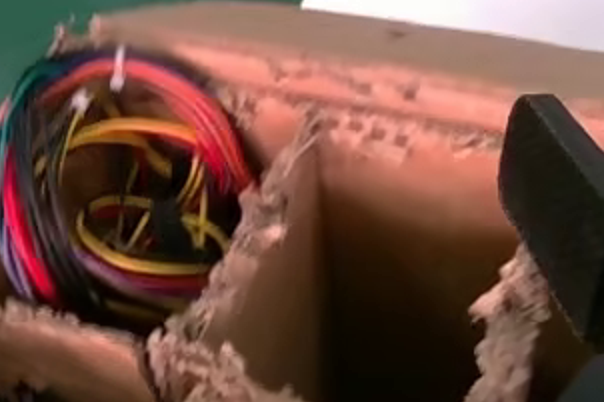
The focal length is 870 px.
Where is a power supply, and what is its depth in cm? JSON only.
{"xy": [113, 187], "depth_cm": 32.4}
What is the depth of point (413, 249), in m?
0.303
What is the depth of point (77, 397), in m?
0.270
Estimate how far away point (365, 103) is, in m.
0.285
